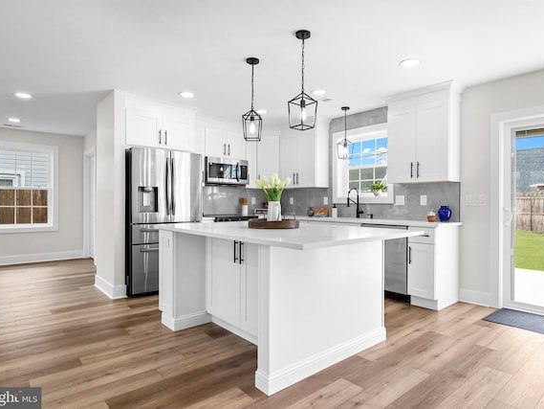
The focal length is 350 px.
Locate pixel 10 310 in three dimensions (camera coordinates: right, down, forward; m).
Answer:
(-2.74, 1.11, 3.77)

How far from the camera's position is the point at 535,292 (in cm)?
356

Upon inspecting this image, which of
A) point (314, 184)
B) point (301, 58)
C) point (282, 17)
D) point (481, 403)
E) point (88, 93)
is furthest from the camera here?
point (314, 184)

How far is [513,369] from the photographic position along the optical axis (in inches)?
93.1

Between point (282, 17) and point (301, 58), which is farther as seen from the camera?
point (301, 58)

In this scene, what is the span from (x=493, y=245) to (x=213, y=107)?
12.6ft

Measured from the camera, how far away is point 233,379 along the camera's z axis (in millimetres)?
2261

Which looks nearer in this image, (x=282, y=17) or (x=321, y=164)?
(x=282, y=17)

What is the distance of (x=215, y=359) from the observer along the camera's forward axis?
8.38 feet

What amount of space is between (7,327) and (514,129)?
17.6ft

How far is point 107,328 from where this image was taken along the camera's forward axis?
324 centimetres

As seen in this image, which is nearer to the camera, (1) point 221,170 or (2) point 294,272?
(2) point 294,272

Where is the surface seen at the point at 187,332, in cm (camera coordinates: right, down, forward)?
(-73, 111, 308)

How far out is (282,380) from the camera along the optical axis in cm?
215

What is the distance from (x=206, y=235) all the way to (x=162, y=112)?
2.82 metres

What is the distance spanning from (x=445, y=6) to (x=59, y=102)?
465 centimetres

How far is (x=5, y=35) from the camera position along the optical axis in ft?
9.29

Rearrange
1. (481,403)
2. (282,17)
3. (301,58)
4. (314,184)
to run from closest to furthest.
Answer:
(481,403)
(282,17)
(301,58)
(314,184)

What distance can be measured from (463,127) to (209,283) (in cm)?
325

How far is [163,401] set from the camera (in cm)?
202

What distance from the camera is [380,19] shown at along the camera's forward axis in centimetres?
251

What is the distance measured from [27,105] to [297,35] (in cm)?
418

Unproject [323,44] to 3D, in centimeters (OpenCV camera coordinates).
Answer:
(43, -132, 292)
